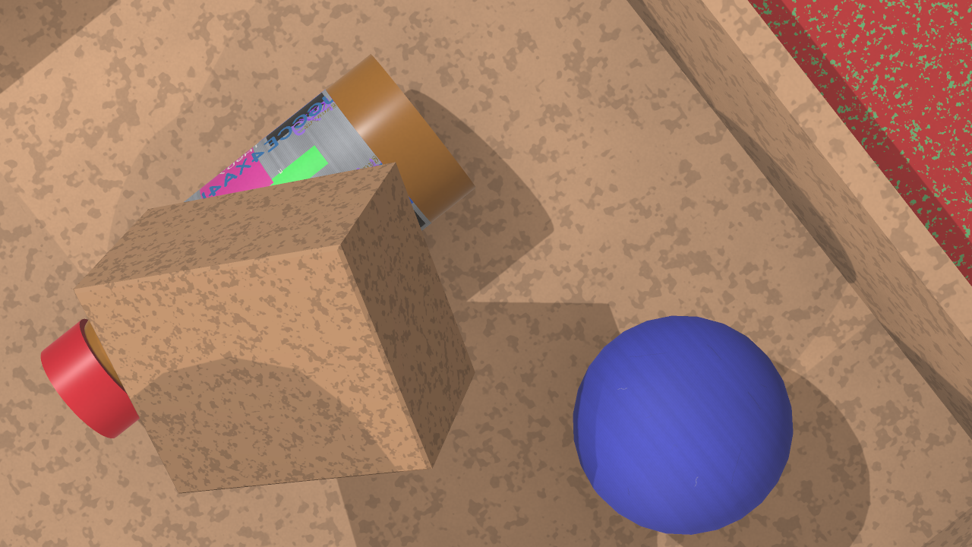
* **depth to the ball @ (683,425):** 33.6 cm
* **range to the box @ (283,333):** 29.6 cm
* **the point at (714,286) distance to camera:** 39.1 cm
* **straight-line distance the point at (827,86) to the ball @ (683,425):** 11.7 cm
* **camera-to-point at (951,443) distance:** 39.2 cm
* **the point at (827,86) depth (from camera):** 39.3 cm
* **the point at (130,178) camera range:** 39.0 cm
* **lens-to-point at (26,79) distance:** 39.0 cm
